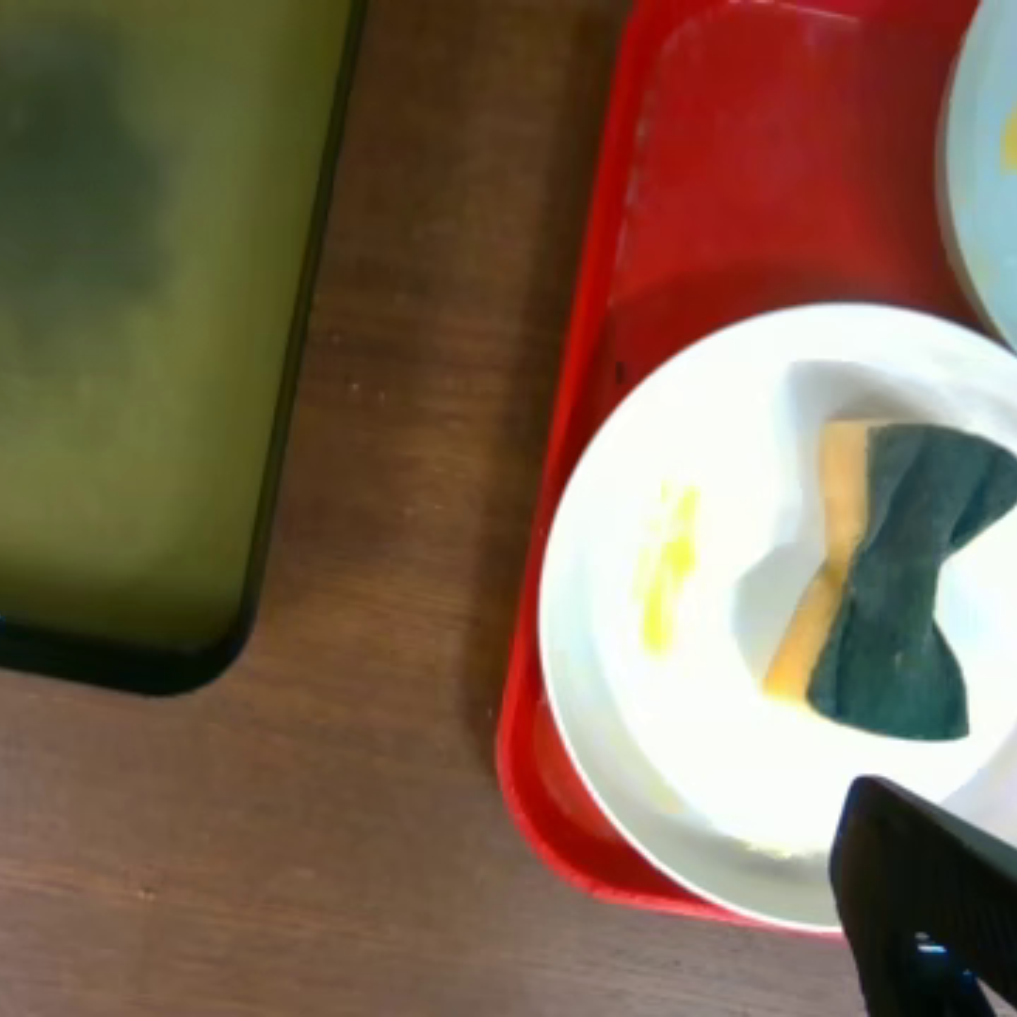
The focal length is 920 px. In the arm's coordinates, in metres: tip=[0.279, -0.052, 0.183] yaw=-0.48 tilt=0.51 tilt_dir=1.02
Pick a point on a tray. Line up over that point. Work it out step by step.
Tray: at (764, 207)
Going straight down, the gripper lands at: (364, 649)
Offset right in the picture ≈ 0.127 m
Offset up in the picture ≈ 0.142 m
Picture right, in the arm's axes = (cos(yaw), sin(yaw)) = (cos(-0.48), sin(-0.48)) = (0.887, -0.462)
Picture up, in the arm's axes = (-sin(yaw), cos(yaw)) = (0.462, 0.887)
Move = offset right × picture right + offset up × picture up = 0.127 × (0.887, -0.462) + 0.142 × (0.462, 0.887) = (0.178, 0.067) m
Target = tip + move = (0.279, -0.052) + (0.178, 0.067) = (0.457, 0.015) m
Distance to move = √(0.178² + 0.067²) = 0.190 m
Lined up to begin with (within 0.02 m)? 0.190 ≥ 0.02, so no
